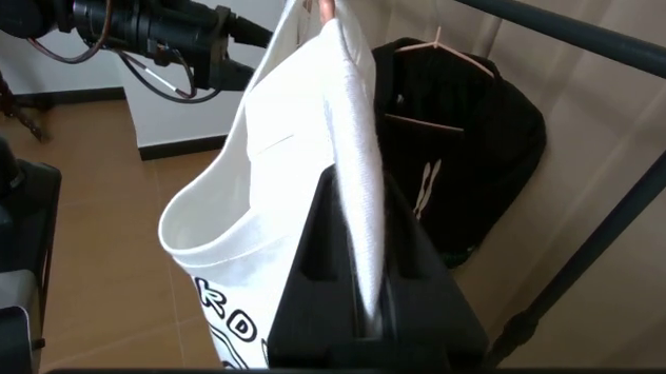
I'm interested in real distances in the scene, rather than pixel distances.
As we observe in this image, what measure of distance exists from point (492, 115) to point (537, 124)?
7.4cm

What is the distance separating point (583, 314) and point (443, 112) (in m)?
0.53

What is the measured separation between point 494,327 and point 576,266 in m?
0.59

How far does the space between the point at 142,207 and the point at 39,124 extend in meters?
0.94

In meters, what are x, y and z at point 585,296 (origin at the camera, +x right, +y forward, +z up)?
(0.508, 0.675, -0.221)

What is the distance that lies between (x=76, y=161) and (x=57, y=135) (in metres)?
0.29

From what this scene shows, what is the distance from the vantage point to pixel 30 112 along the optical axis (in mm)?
1917

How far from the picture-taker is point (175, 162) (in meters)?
1.81

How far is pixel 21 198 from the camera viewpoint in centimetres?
43.1

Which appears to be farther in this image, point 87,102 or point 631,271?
point 87,102

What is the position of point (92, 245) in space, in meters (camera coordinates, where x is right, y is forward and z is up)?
(-0.989, 1.361, -0.242)

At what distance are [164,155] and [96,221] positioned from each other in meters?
0.50

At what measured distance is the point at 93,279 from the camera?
1.25m

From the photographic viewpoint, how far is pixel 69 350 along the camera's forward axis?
1.06 meters

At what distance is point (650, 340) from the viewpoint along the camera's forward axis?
0.59 m

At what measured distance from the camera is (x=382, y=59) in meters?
0.54

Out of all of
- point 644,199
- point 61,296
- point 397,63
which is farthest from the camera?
point 61,296

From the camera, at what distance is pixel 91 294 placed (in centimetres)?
120.9

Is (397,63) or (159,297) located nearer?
(397,63)

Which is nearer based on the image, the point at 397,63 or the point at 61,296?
the point at 397,63

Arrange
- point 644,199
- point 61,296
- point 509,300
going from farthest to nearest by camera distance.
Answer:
1. point 61,296
2. point 509,300
3. point 644,199

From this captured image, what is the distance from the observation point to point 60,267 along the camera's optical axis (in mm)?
1264

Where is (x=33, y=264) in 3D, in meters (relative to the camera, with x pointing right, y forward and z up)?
(-0.347, 0.382, -0.090)
